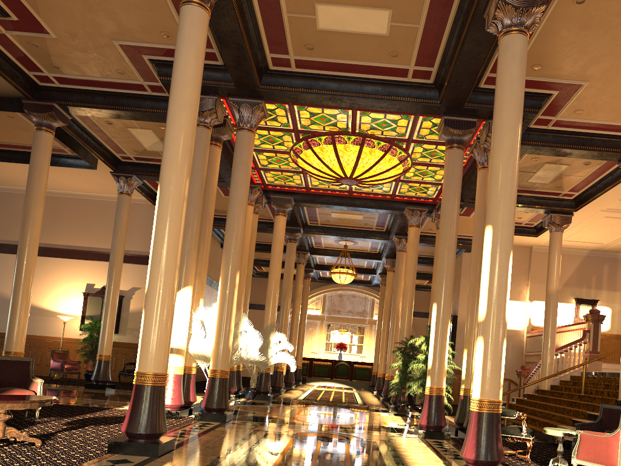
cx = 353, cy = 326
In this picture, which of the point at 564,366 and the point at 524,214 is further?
the point at 524,214

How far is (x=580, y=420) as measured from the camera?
403 inches

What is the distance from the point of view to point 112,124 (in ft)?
39.4

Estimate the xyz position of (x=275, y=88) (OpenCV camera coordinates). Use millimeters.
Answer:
(-1411, -4212, 9333)

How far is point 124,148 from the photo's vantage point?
44.2ft

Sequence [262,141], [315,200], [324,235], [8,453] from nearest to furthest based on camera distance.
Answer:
1. [8,453]
2. [262,141]
3. [315,200]
4. [324,235]

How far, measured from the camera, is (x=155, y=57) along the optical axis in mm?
9094

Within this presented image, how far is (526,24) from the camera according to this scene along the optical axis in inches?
252

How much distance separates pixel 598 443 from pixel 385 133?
7.86 m

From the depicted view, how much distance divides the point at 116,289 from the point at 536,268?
14.8m

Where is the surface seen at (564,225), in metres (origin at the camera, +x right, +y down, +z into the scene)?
(5.94, -2.86, 14.85)

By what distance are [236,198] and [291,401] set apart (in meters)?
7.23

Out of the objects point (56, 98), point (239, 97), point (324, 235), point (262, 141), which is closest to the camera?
point (239, 97)

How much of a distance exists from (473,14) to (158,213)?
15.9 feet

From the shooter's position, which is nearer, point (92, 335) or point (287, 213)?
point (287, 213)

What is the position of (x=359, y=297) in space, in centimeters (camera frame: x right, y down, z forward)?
(41, -176, 3157)

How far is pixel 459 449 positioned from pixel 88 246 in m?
15.2

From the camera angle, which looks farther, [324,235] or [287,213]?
[324,235]

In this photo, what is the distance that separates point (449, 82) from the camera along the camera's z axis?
8598 mm

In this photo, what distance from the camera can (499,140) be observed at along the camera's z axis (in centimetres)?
631

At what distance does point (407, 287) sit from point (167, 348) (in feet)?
32.6

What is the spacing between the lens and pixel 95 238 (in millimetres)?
18005

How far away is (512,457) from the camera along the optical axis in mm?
7935
